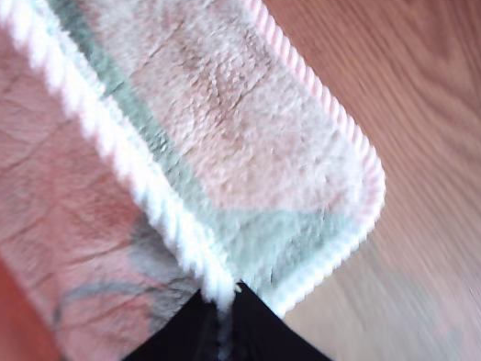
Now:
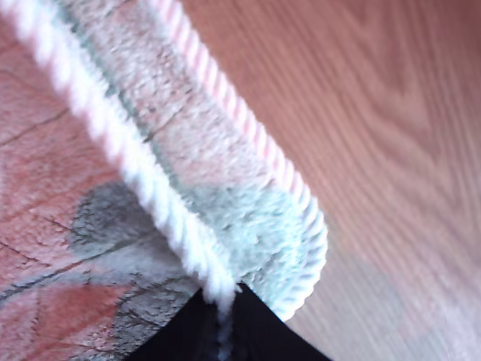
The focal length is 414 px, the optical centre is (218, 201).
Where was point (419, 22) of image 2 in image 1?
[459, 0]
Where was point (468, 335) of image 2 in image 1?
out of view
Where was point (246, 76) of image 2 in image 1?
[313, 51]
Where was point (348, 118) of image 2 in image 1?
[400, 82]
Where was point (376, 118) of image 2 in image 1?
[425, 81]
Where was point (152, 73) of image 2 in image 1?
[240, 50]
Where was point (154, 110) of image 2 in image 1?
[244, 78]
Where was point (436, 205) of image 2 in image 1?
out of view
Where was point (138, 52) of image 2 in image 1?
[229, 35]
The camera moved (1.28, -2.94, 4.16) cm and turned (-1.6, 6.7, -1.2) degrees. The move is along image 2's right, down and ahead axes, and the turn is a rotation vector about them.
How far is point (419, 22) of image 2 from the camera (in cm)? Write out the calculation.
Same point in image 1: (459, 0)
Lens distortion: small
Corrected for the turn = (459, 0) rotated by (1.6, -6.7, 1.2) degrees = (405, 2)
Shift in y = 2 - 22 = -20 px
Pixels from centre = 2 - 201 = -199 px
Depth = (focal length * move down - pixels from centre * move ahead) / shift = (414 * (-2.94) - (-199) * 4.16) / (-20) = (-1217.16 - (-827.84)) / (-20) = -389.32 / (-20) = 19.5 cm
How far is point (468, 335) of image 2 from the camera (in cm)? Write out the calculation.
Same point in image 1: out of view, so can't triangulate
Depth ≈ 19.7 cm
